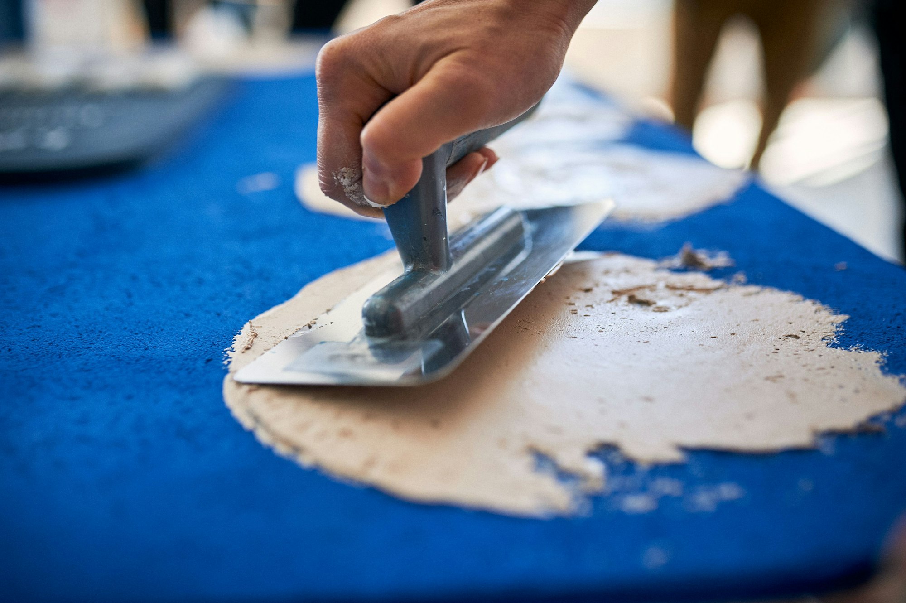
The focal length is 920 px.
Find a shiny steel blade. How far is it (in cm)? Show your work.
Position in the image: (440, 345)
Endpoints: (236, 380), (611, 209)
Size in pixels = √((611 − 236)² + (380 − 209)²) = 412 px
True size ≈ 17.4 cm
Distance from the camera = focal length × true size ÷ size in pixels = 920 × 17.4 ÷ 412 = 38.9 cm
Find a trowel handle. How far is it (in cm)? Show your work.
Position in the image: (431, 204)
Endpoints: (402, 262), (536, 104)
Size in pixels = √((536 − 402)² + (262 − 104)²) = 207 px
True size ≈ 9.5 cm
Distance from the camera = focal length × true size ÷ size in pixels = 920 × 9.5 ÷ 207 = 42.2 cm
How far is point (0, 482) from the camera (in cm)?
33.2
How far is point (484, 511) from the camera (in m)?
0.315
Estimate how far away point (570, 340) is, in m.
0.408
